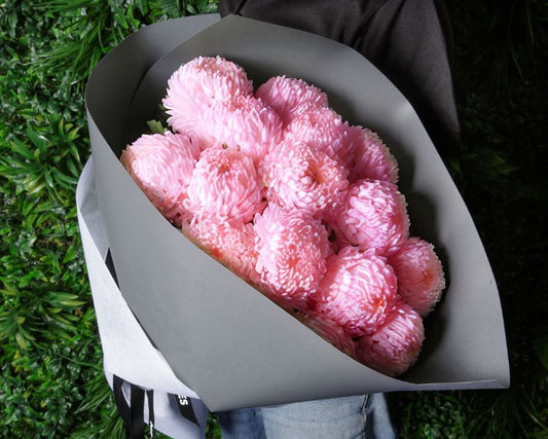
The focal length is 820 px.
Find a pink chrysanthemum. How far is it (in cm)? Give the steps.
Pixel: (290, 253)
Edges: (282, 209), (300, 307)
Apparent span = √((300 - 282)² + (307 - 209)²) = 100 px
True span ≈ 10.5 cm
Distance from the camera = focal length × true span / apparent span = 820 × 10.5 / 100 = 86.1 cm
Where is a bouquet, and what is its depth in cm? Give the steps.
Pixel: (293, 208)
Edges: (167, 84), (423, 331)
Apparent span = √((423 - 167)² + (331 - 84)²) = 356 px
True span ≈ 39.3 cm
Distance from the camera = focal length × true span / apparent span = 820 × 39.3 / 356 = 90.5 cm
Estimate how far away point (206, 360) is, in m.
0.893
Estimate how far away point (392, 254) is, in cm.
95.5
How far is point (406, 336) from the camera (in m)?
0.911
